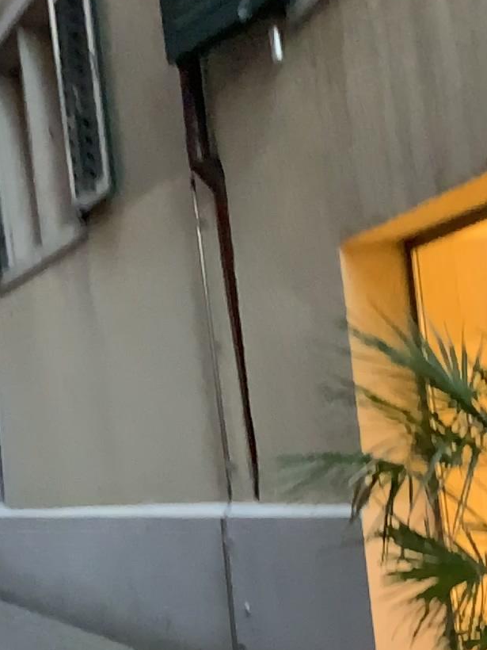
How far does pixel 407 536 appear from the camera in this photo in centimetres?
267

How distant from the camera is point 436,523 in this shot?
2.61m

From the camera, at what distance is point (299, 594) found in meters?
4.79

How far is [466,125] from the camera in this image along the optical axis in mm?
3719

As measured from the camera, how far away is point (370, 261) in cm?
449
